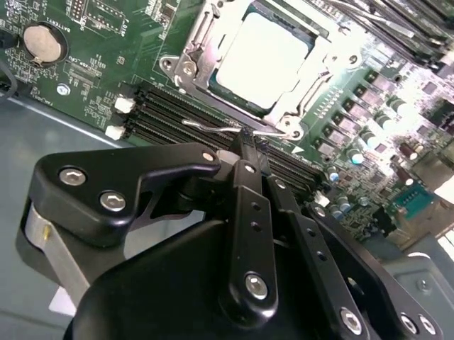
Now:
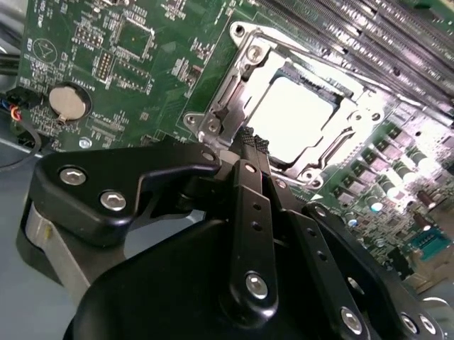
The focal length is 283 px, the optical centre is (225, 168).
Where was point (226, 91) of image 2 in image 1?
[199, 30]
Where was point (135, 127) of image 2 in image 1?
[112, 72]
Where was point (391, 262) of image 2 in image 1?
[376, 222]
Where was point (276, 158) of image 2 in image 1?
[254, 104]
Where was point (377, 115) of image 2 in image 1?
[355, 58]
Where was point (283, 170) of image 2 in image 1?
[261, 117]
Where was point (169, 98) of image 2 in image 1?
[145, 41]
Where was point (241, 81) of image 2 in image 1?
[214, 18]
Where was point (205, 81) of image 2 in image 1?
[179, 21]
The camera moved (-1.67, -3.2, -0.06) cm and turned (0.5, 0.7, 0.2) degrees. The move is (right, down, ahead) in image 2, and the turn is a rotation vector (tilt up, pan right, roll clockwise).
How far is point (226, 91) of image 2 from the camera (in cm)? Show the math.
In image 1: (199, 30)
Lens distortion: small
Without the rotation = (199, 30) rotated by (-0.5, -0.7, -0.2) degrees = (195, 33)
Disparity in y = 33 - 91 = -58 px
Pixels from centre = 33 - 168 = -135 px
Depth = (focal length × move down - pixels from centre × move ahead) / disparity = (283 × (-3.2) - (-135) × (-0.06)) / (-58) = (-905.6 - 8.1) / (-58) = -913.7 / (-58) = 15.8 cm
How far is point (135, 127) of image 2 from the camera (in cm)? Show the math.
In image 1: (112, 72)
Lens distortion: small
Without the rotation = (112, 72) rotated by (-0.5, -0.7, -0.2) degrees = (108, 75)
Disparity in y = 75 - 127 = -52 px
Pixels from centre = 75 - 168 = -93 px
Depth = (focal length × move down - pixels from centre × move ahead) / disparity = (283 × (-3.2) - (-93) × (-0.06)) / (-52) = (-905.6 - 5.58) / (-52) = -911.18 / (-52) = 17.5 cm
